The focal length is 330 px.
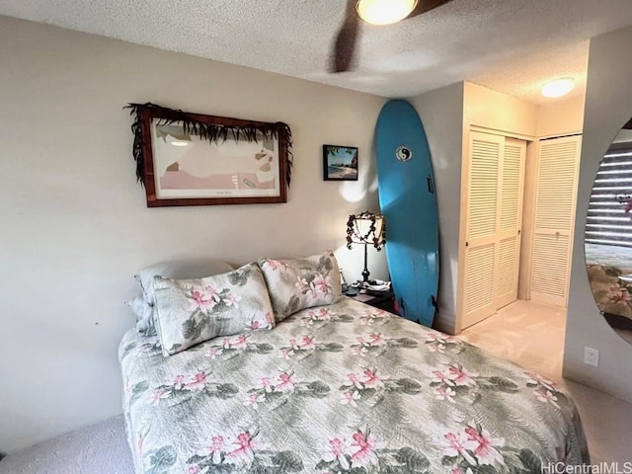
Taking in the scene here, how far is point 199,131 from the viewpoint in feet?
7.14

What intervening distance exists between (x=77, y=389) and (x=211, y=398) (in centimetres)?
123

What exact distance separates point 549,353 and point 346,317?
1.91 meters

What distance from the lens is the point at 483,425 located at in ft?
3.46

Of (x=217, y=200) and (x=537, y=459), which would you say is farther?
(x=217, y=200)

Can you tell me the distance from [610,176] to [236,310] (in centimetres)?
239

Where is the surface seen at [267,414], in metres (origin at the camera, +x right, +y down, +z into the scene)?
(-0.17, 0.63, 1.15)

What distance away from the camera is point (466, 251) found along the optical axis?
3029mm

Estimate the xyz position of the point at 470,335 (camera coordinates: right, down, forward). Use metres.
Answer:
(1.43, 0.91, 3.02)

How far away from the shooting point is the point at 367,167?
123 inches

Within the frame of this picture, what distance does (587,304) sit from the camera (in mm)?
2174

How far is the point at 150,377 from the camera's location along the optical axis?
1406mm

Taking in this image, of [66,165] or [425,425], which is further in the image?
[66,165]

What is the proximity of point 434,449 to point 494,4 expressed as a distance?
1948 mm

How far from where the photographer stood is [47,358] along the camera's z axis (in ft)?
6.00

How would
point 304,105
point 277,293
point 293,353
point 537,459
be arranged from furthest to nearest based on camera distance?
point 304,105 > point 277,293 > point 293,353 > point 537,459

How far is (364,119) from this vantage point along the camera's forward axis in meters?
3.03

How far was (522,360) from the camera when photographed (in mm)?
2574

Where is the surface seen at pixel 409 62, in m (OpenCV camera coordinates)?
(0.66, -1.23, 2.30)

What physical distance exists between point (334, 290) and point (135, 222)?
134cm

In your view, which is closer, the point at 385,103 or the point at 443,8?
the point at 443,8

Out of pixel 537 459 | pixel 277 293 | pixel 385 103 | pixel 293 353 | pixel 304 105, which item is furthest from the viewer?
pixel 385 103

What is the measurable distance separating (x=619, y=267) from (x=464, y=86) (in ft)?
5.66
